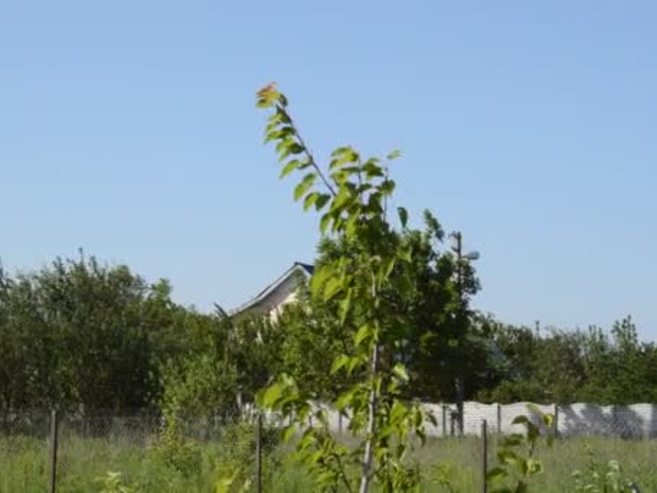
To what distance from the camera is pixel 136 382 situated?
33.9 m

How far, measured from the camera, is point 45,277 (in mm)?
33856

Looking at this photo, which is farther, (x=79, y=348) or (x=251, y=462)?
(x=79, y=348)

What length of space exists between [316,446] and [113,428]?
15.9 metres

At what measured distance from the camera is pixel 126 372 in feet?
110

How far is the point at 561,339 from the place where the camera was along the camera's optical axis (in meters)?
58.8

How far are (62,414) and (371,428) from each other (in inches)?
1027

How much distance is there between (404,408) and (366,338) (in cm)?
35

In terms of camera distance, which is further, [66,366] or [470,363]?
[470,363]

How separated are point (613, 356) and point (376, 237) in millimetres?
39541

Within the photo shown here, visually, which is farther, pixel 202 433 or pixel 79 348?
pixel 79 348

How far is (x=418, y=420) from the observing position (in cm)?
526

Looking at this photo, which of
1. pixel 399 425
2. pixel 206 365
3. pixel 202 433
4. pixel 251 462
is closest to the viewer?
pixel 399 425

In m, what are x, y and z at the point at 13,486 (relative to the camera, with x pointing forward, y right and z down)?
(16.87, -4.01, 3.06)

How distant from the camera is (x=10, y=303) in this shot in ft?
108

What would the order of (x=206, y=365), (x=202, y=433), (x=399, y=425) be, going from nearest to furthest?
(x=399, y=425) → (x=202, y=433) → (x=206, y=365)

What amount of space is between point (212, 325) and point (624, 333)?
13783 millimetres

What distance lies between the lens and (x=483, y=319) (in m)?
40.1

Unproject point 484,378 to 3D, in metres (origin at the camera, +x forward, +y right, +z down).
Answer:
(47.05, 5.58, 4.71)

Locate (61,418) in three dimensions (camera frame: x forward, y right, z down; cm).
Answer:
(2736, -553, 356)

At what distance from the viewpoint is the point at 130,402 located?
34.0 metres

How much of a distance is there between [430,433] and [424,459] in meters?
17.1

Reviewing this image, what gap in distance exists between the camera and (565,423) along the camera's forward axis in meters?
40.1
